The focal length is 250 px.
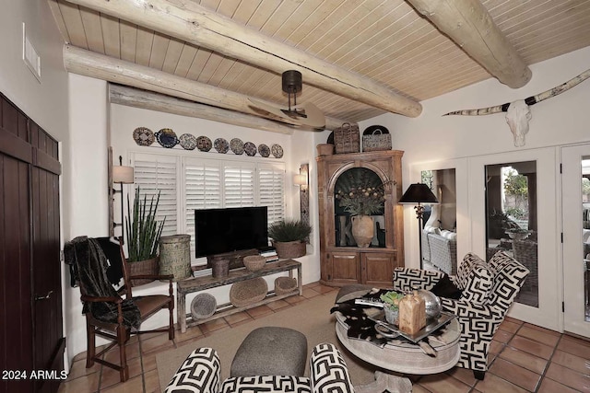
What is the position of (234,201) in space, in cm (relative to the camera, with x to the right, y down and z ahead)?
(-105, 8, 439)

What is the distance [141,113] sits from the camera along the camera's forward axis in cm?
357

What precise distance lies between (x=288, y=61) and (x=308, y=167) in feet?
7.91

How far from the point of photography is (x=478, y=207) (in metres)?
3.39

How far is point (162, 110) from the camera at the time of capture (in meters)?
3.55

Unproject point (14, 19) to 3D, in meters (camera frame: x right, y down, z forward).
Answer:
(-1.54, -0.97, 1.39)

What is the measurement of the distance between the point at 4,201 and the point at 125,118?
2.51m

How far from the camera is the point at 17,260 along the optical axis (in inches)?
56.9

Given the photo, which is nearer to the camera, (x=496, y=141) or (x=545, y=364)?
(x=545, y=364)

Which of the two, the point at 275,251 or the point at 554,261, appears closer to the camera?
the point at 554,261

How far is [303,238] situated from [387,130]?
2394mm

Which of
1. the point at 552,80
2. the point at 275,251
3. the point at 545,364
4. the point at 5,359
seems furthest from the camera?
the point at 275,251

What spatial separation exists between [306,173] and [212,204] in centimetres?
175

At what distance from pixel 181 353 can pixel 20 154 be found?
2193 mm

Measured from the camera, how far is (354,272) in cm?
425

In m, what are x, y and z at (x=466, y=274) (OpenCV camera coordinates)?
(1.63, 0.74, 2.40)

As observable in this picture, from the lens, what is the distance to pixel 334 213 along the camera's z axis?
447 cm

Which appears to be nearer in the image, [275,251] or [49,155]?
[49,155]

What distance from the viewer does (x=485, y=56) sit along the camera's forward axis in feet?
7.75

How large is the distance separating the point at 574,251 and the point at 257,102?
3.68 meters

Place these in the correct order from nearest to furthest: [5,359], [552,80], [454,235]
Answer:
[5,359]
[552,80]
[454,235]

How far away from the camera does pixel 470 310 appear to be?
2068 millimetres

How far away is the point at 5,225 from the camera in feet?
4.42
